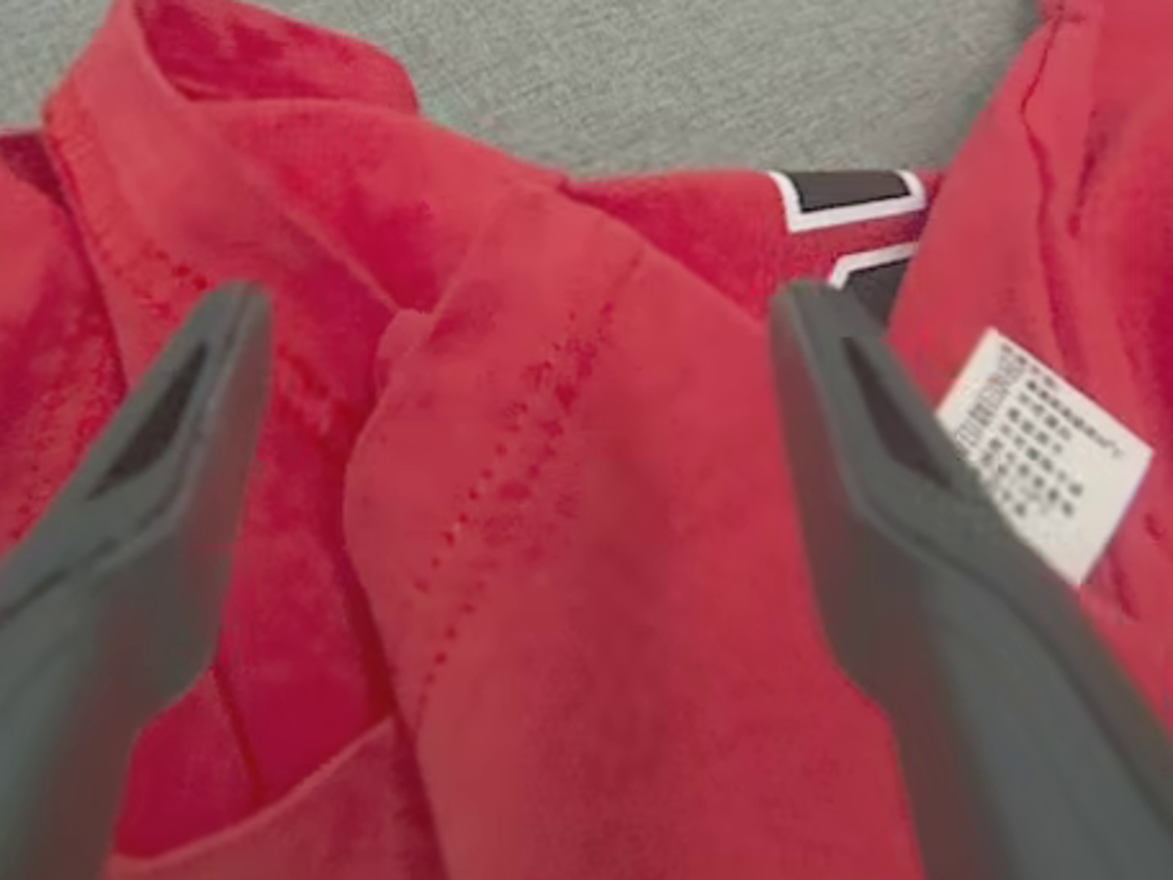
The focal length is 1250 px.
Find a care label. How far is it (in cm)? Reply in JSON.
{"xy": [1048, 449], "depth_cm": 15.8}
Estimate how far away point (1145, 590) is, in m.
0.156
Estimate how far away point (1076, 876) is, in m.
0.063
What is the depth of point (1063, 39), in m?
0.226
